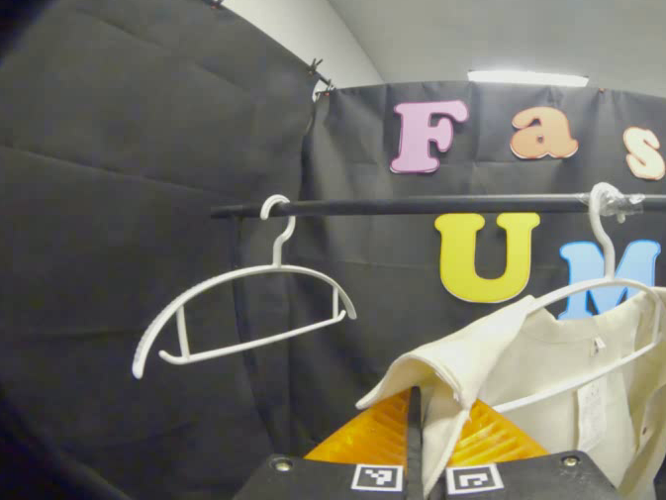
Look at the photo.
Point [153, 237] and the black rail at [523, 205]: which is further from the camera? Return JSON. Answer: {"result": "point [153, 237]"}
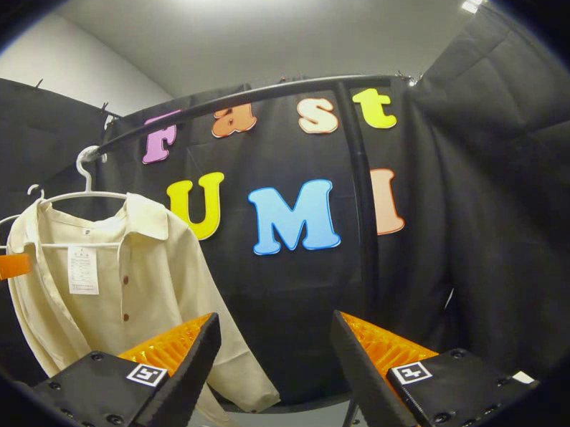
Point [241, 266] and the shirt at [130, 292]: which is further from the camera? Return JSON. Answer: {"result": "point [241, 266]"}
